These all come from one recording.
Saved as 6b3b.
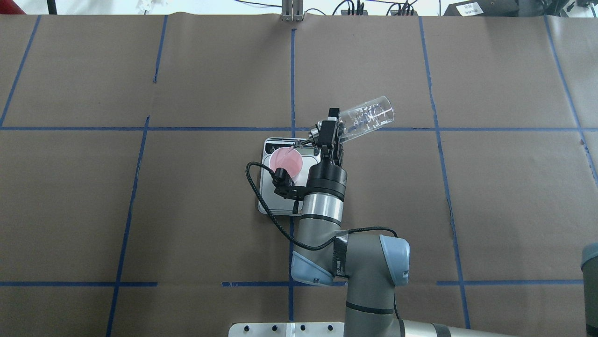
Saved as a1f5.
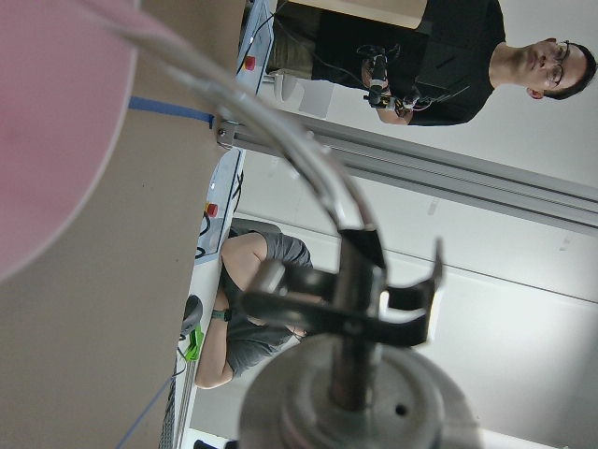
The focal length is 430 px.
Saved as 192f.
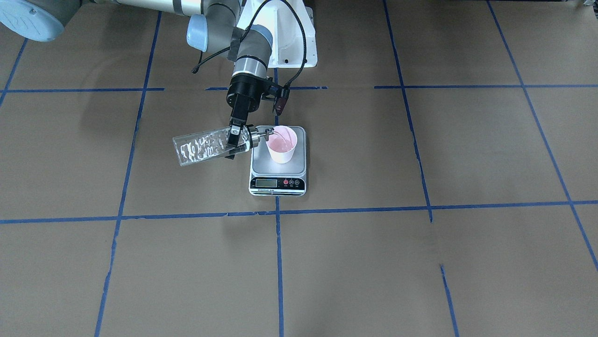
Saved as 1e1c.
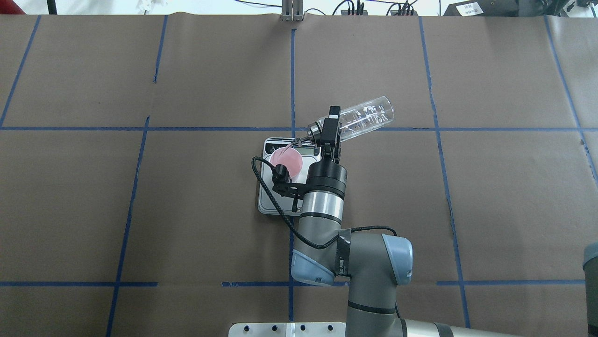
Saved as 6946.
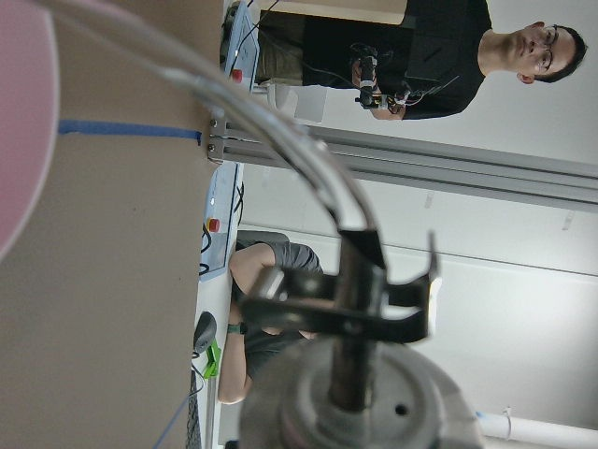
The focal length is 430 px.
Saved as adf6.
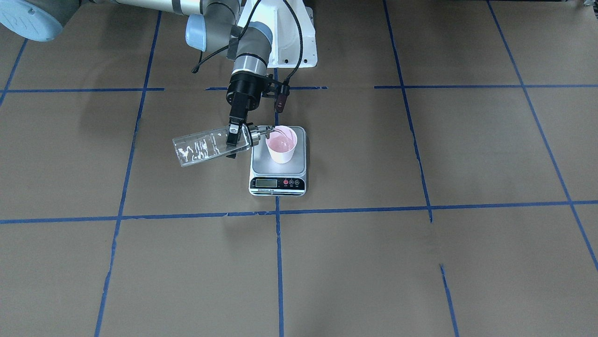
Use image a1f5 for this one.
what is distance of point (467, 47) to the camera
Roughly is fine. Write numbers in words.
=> one hundred thirteen centimetres
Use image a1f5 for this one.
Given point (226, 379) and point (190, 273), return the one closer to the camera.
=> point (190, 273)
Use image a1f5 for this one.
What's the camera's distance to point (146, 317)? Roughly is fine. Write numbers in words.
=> fifty centimetres
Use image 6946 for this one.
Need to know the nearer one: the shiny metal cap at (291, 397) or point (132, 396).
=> the shiny metal cap at (291, 397)
